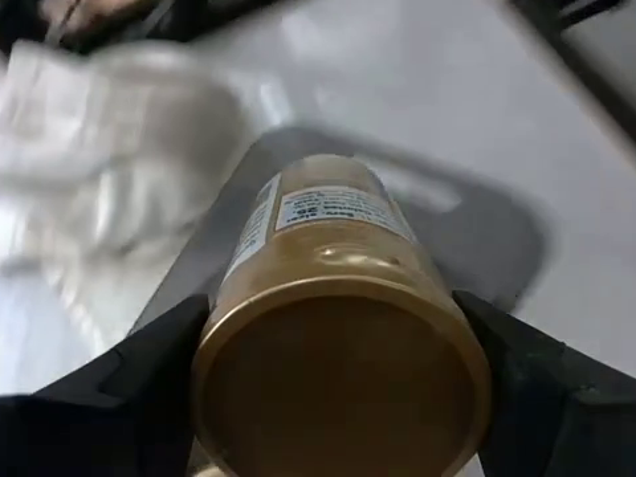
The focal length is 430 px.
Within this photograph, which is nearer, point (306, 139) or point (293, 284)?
point (293, 284)

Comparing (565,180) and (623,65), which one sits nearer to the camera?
(565,180)

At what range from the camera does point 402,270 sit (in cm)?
7.7

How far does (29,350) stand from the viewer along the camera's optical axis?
0.950 feet

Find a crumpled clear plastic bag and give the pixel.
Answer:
(84, 146)

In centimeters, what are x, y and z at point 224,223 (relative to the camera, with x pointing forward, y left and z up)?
(28.3, 6.3, 1.0)

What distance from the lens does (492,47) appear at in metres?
0.313

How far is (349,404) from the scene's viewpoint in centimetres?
8.0

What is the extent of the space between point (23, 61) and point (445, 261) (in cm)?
30.0

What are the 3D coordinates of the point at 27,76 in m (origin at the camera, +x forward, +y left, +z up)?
(0.262, 0.188, 0.105)

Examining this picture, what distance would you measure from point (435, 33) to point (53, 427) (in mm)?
354

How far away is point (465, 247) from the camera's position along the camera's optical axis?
25.7 cm

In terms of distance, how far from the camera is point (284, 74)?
34.4 cm

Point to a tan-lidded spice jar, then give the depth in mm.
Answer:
(338,331), 74 mm

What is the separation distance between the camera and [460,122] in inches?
11.53

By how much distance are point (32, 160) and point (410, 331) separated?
0.271 m

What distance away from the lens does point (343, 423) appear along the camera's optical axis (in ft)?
0.268

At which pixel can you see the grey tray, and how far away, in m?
(481,232), 0.259 m

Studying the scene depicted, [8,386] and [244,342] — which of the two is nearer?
[244,342]
